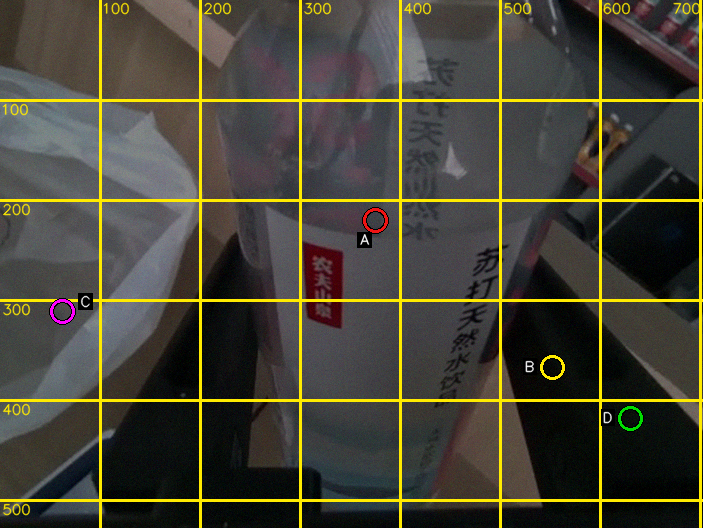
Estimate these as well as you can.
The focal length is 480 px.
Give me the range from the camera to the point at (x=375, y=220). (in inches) 2.6
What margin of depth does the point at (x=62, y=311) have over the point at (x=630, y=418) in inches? 11.6
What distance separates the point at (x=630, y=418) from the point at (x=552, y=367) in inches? 0.6
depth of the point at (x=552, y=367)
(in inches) 3.3
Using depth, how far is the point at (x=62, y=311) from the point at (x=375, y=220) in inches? 15.1
